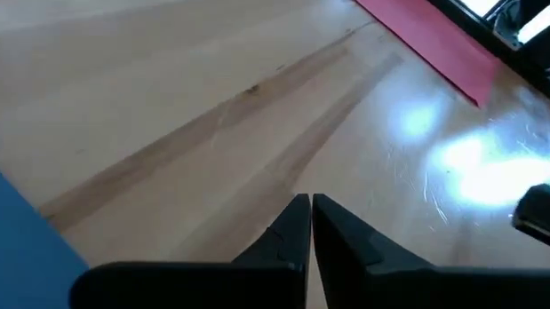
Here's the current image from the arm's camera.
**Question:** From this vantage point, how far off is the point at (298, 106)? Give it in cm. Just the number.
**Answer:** 19.3

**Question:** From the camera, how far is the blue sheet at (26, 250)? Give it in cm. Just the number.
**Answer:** 9.3

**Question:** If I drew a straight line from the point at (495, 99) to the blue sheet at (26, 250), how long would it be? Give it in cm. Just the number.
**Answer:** 46.8

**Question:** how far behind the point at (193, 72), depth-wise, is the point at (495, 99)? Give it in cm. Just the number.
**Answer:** 19.8

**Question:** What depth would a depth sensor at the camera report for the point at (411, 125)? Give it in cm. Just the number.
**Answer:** 24.2

